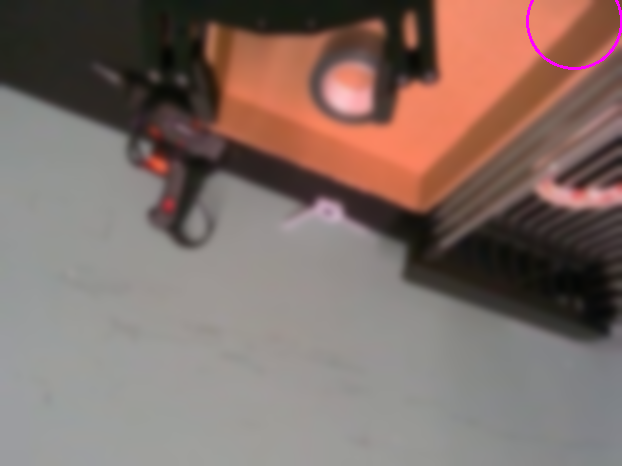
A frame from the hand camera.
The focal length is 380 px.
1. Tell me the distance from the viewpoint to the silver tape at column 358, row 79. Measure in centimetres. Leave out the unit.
27.9
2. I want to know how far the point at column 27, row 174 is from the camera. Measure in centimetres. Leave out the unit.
32.2
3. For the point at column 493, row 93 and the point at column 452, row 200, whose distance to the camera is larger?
point at column 452, row 200
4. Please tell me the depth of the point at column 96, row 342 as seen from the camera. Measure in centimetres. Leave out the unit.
28.6
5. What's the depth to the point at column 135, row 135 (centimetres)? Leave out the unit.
30.2
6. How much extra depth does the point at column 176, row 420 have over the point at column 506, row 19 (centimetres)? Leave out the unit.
5.9
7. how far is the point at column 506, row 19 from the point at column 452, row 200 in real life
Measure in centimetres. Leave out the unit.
13.1
